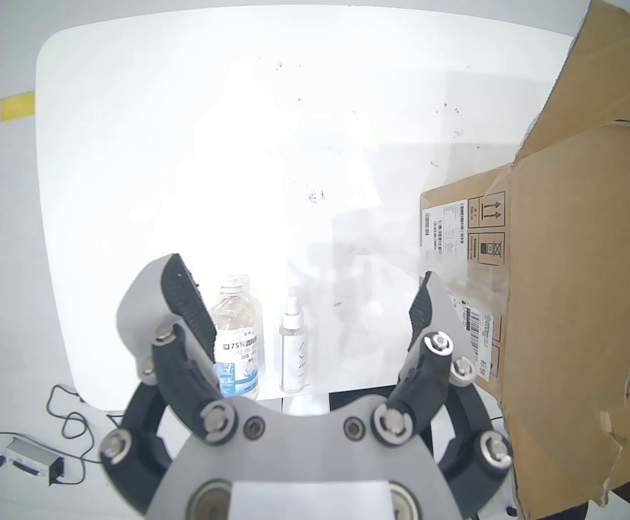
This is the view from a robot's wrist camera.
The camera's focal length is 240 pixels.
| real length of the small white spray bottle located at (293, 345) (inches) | 6.0 |
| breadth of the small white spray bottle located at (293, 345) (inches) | 1.4 |
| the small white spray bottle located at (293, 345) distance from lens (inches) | 13.1 |
